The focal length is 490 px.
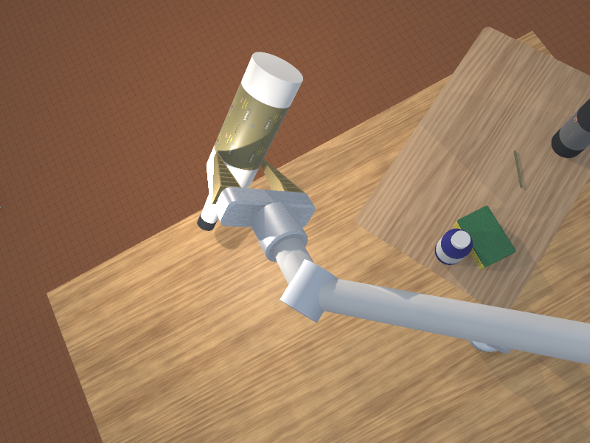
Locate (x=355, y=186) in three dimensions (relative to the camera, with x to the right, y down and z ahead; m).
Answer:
(0.123, -0.072, 1.010)

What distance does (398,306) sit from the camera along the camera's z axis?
545mm

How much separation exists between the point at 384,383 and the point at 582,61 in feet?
5.112

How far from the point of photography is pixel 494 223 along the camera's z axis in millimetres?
926

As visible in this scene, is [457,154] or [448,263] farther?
[457,154]

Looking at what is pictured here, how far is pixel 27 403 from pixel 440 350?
1495 mm

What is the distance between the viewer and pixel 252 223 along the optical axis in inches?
25.90

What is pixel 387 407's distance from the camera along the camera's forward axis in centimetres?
89.9

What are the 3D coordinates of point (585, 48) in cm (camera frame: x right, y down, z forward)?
(107.8, -64.2, 183.8)

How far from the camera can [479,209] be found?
36.86 inches

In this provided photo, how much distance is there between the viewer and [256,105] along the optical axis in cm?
66.8

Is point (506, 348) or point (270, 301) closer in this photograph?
point (506, 348)

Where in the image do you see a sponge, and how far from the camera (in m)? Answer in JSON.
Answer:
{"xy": [485, 237], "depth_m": 0.921}

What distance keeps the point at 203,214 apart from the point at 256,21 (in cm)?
144.1

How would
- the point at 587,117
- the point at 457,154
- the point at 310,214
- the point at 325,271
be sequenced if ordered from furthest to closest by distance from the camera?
the point at 457,154 > the point at 587,117 > the point at 310,214 > the point at 325,271

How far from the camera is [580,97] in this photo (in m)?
1.008

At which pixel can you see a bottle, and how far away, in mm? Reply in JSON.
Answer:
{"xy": [251, 122], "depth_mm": 683}

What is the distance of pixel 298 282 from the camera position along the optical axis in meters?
0.581

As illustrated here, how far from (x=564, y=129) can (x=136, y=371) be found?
36.88 inches
